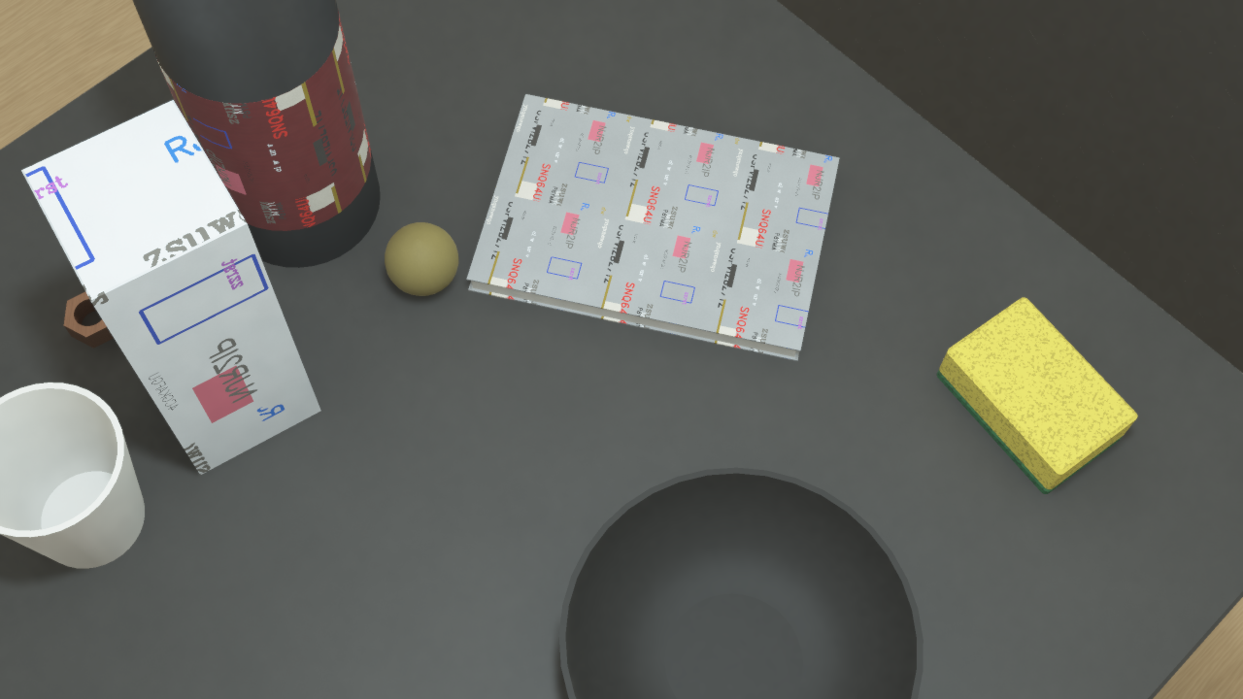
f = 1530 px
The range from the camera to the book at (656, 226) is 84.4 centimeters.
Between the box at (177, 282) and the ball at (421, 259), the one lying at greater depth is the ball.
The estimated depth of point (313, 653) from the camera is 74.8 centimeters.
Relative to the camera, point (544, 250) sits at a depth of 83.6 centimeters.
